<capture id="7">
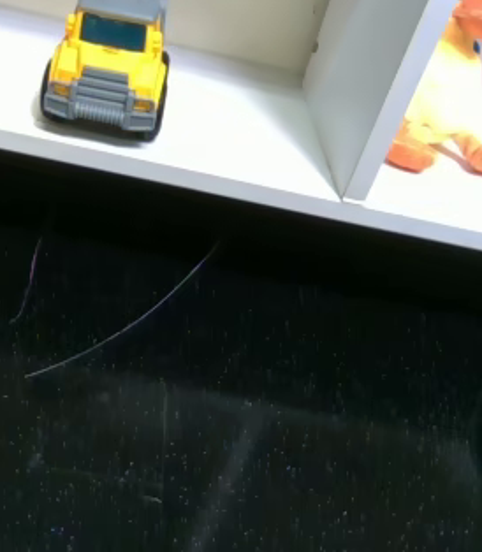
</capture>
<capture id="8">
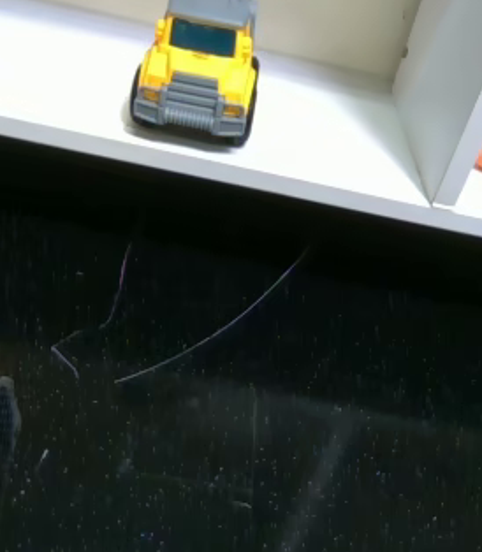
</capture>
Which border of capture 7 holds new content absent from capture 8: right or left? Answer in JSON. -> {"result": "right"}
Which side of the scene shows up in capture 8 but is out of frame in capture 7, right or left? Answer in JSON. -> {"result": "left"}
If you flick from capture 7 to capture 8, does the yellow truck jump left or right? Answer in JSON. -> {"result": "right"}
